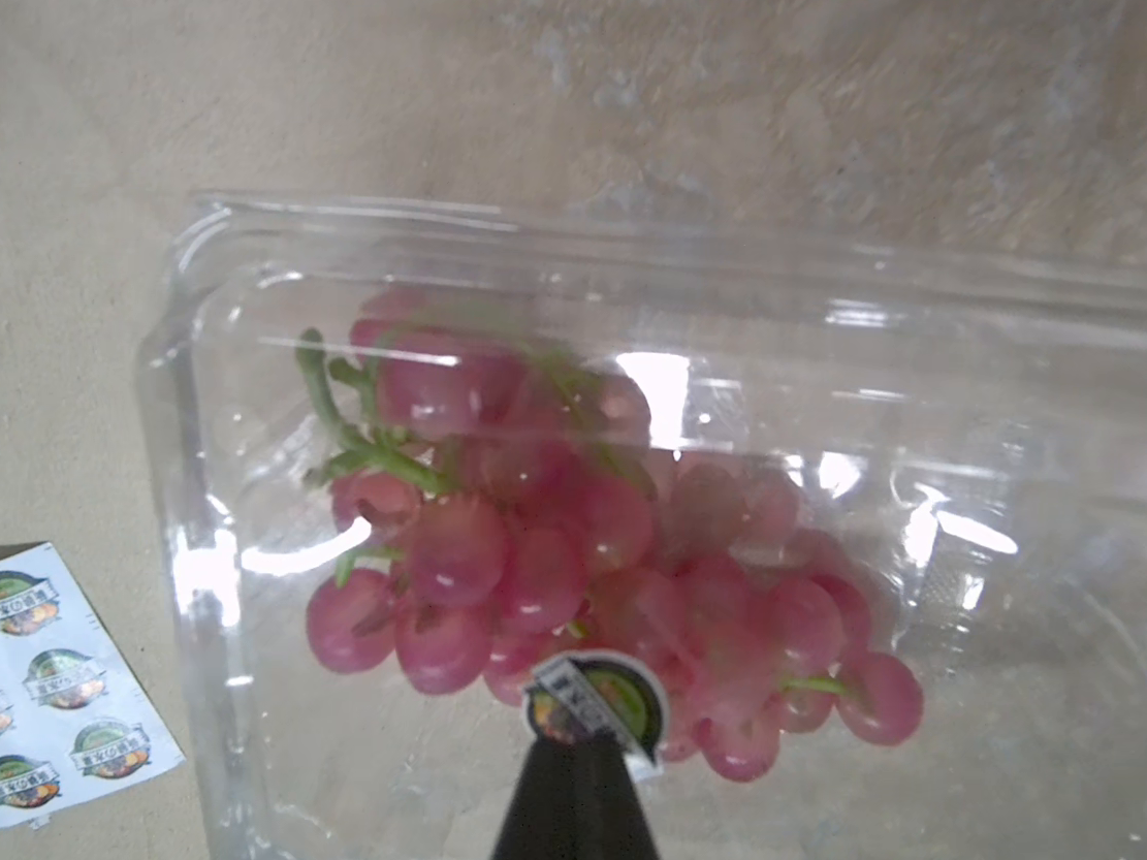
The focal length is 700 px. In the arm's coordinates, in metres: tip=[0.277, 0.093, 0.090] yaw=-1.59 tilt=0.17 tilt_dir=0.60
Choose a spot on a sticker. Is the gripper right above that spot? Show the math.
Sticker: at (596, 694)
Where the gripper would land: (602, 580)
Error right in the image ≈ 0.001 m
Error up in the image ≈ 0.008 m (measured parallel to the ground, though from here the point appears below the landing spot)
Image right, in the arm's axes = (cos(yaw), sin(yaw)) = (cos(-1.59), sin(-1.59)) = (-0.019, -1.000)
Image up, in the arm's axes = (-sin(yaw), cos(yaw)) = (1.000, -0.019)
Move = error right × image right + error up × image up = 0.001 × (-0.019, -1.000) + 0.008 × (1.000, -0.019) = (0.008, -0.001) m
Goal = tip + move = (0.277, 0.093) + (0.008, -0.001) = (0.285, 0.092) m
Distance to move = √(0.008² + (-0.001)²) = 0.008 m
Lined up (within 0.02 m)? 0.008 < 0.02, so yes
